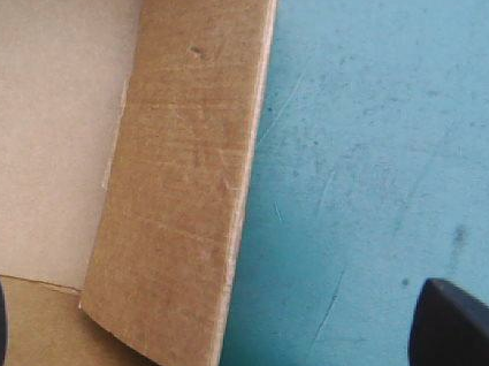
How far is the teal-green cover at pixel column 412, row 88 laterally from where the fingertips are? Tell me briefly.
Answer: It comes to 0.110 m to the right.
The teal-green cover at pixel column 412, row 88: how far in front of the fingers, along the direction the hand points? Tell me briefly.
Answer: Around 0.199 m to go.
